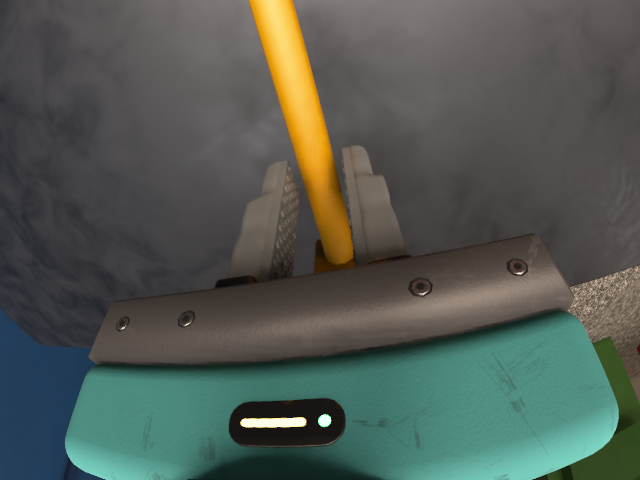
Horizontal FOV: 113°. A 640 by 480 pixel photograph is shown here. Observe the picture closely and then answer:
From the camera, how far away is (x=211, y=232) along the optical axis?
0.304 metres

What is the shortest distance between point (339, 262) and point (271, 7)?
121 mm

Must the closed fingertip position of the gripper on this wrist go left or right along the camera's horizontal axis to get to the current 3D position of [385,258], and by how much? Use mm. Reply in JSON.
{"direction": "right", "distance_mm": 17}

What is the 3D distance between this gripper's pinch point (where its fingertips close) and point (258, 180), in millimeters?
129

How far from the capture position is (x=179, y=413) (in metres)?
0.049

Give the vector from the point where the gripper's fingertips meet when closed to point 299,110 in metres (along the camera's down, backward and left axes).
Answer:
(-0.018, 0.032, 0.008)

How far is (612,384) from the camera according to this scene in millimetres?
1988

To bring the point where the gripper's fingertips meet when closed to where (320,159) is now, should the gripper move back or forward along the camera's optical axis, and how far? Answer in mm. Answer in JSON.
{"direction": "back", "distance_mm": 18}

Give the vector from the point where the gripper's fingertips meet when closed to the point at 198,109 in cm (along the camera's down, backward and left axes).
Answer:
(-6.8, -7.3, 9.2)

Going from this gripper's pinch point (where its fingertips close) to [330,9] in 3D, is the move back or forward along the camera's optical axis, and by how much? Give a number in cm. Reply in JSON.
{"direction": "forward", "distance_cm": 2.7}

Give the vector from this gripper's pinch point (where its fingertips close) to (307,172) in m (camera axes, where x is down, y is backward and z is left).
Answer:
(0.003, 0.014, 0.005)

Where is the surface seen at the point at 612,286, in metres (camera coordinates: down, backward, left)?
(0.357, -1.760, -2.243)

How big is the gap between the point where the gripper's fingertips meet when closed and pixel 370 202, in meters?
0.052

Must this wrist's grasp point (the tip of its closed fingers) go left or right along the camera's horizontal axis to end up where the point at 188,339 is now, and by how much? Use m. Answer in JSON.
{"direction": "left", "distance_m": 0.028}

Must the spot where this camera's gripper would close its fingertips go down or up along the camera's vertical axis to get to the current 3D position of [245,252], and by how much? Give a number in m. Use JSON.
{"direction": "down", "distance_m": 0.036}

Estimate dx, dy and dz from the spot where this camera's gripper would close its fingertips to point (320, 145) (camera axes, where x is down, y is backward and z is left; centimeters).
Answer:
(-0.6, 2.1, 0.0)

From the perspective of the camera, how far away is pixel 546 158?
243mm

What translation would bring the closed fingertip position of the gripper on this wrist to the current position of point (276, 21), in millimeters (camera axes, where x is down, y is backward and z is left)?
(-45, 53, 15)
